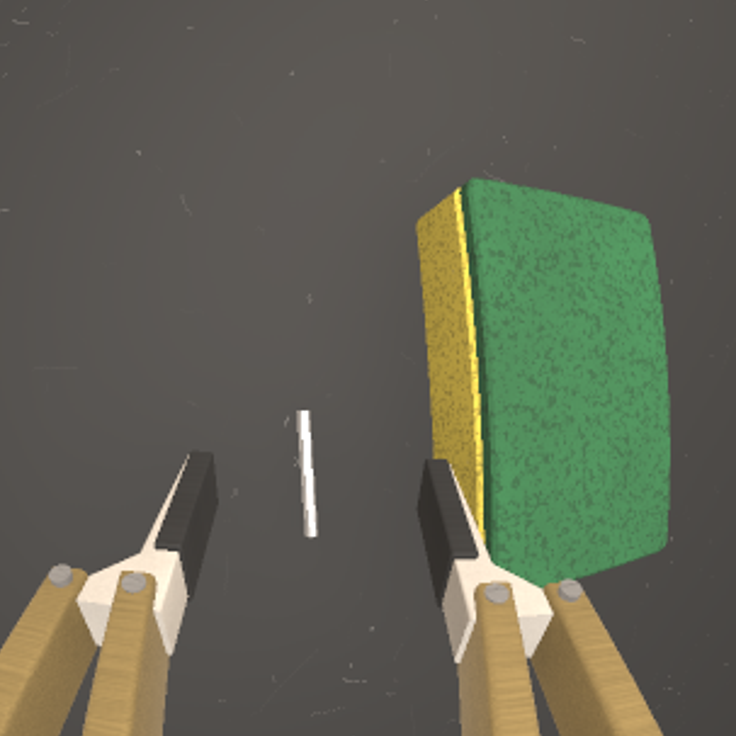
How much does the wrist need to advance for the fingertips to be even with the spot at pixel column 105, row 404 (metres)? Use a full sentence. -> To be level with the spot at pixel column 105, row 404, the gripper must still advance 0.011 m.
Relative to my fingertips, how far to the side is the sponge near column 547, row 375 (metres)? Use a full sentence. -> The lateral move that lines the hand up with the sponge near column 547, row 375 is 0.059 m to the right.
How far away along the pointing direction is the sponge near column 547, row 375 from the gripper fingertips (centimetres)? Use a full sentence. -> The forward distance from the fingertips along the gripper's pointing direction to the sponge near column 547, row 375 is 1.0 cm.
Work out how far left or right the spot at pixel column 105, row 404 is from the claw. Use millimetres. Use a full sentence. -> The lateral offset of the spot at pixel column 105, row 404 from the gripper fingertips is 57 mm to the left.
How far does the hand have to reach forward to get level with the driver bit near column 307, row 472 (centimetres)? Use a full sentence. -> Depth-wise, along the approach, the driver bit near column 307, row 472 lies in front of the fingers by 1.1 cm.
